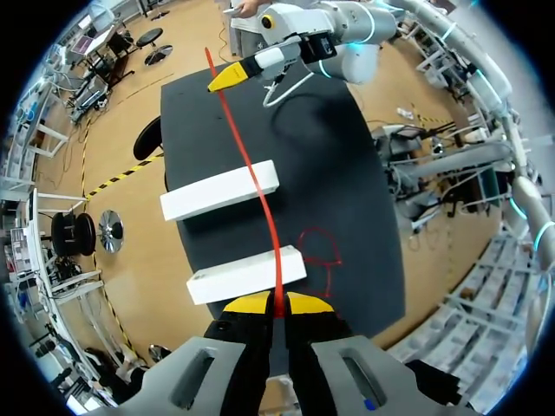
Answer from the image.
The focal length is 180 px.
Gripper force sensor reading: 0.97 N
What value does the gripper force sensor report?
The gripper force sensor reports 0.97 N.
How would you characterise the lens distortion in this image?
The image has strong fisheye distortion, with curved edges and dark corners.
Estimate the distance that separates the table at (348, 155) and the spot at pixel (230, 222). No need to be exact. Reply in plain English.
Roughly 417 millimeters.
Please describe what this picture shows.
A wide-angle view from a robot's wrist shows a gripper with yellow-tipped fingers over a dark table bearing two white blocks and a long red strand, with another robot arm opposite and a cluttered workspace around it.
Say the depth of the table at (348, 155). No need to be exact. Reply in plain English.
The table at (348, 155) sits about 545 millimeters away.
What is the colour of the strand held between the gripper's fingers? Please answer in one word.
Red
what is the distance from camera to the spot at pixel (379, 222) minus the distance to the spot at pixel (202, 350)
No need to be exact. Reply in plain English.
by 493 millimeters
